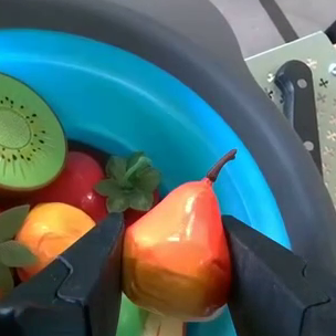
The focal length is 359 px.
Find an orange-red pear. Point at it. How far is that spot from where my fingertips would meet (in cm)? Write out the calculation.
Where the fingertips would meet: at (170, 236), depth ≈ 11.0 cm
Orange-red pear: at (177, 249), depth ≈ 8.3 cm
Forward = object depth - fingertip depth = 8.3 - 11.0 = -2.7 cm
Right of the fingertips ≈ -0.1 cm
Down from the fingertips ≈ -0.2 cm
Distance = √(forward² + right² + down²) = √((-2.7)² + (-0.1)² + (-0.2)²) = 2.7 cm
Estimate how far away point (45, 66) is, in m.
0.143
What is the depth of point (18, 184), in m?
0.124
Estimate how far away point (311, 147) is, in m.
0.203
